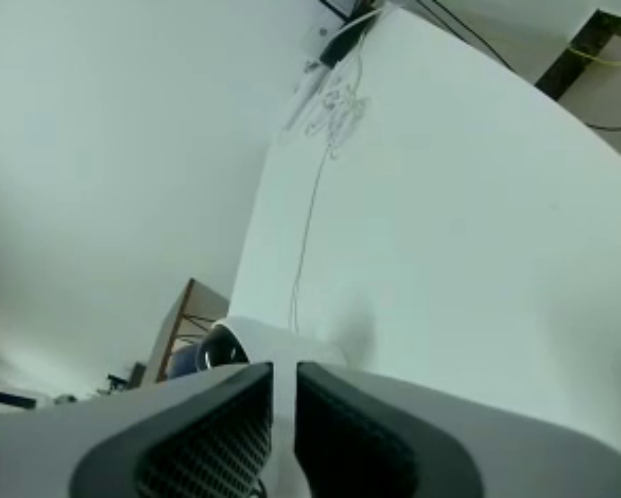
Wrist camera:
Operator: How much distance separates the camera from pixel (494, 310)?
Robot: 17.3 cm.
Operator: From this vantage point, how far off is pixel (185, 47)?
Robot: 89.6 cm.
Operator: between pixel (257, 181) and pixel (386, 433) which is further from camera
Robot: Pixel (257, 181).
Operator: If you measured straight from pixel (98, 225) to pixel (41, 172) with a ruler, what would you get?
Robot: 39.0 cm.
Operator: Checking: how far is pixel (98, 225) from my camera right now?
Robot: 145.1 cm.
Operator: what's the real distance pixel (249, 261) to pixel (185, 47)
Robot: 78.0 cm.
Operator: Figure out the depth difference between pixel (41, 172) and the closer pixel (249, 261)
Robot: 53.9 cm.
Operator: What's the distance between pixel (494, 310) and pixel (386, 433)?
Robot: 13.6 cm.
